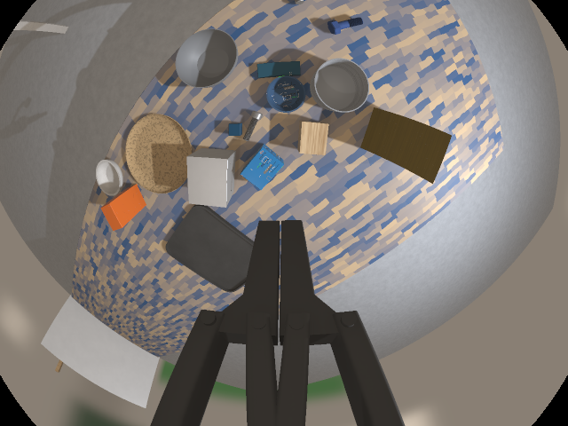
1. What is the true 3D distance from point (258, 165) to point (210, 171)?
8.0 centimeters.
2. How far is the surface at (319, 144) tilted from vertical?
90°.
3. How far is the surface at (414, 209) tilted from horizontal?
0°.
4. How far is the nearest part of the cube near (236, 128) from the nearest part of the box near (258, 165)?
4.1 centimeters.
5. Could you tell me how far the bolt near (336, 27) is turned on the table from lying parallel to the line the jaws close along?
27°.
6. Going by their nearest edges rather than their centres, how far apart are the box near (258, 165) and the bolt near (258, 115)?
2.4 centimeters.
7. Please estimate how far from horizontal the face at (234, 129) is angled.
1°.
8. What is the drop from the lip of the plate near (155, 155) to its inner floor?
1.3 centimeters.
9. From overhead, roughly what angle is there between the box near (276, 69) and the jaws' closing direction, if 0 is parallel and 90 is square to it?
3°.
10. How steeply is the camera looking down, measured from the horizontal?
61°.
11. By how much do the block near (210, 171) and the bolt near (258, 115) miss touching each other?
2.7 centimeters.
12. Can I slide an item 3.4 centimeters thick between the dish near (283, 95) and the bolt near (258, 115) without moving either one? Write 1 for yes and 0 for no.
0
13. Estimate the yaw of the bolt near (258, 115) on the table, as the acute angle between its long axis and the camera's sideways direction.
64°.
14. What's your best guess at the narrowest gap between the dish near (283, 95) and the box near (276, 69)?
0.6 centimeters.
